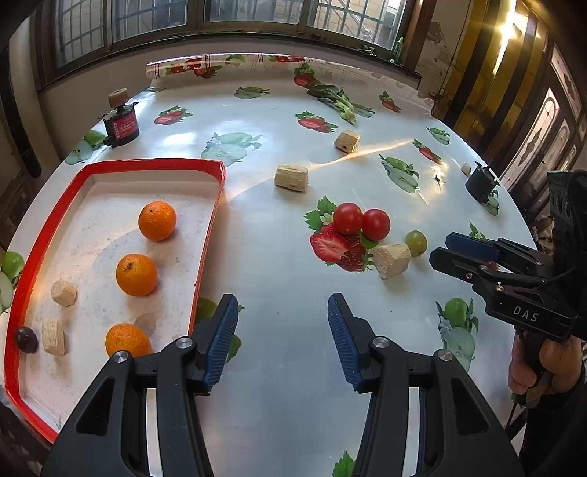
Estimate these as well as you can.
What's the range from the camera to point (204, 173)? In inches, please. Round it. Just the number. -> 9
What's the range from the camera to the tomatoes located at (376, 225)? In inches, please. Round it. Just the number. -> 8
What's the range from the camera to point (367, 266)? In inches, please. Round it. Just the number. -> 8
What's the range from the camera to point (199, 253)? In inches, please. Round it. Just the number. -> 7
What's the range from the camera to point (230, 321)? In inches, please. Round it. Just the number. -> 4
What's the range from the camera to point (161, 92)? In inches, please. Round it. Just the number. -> 17
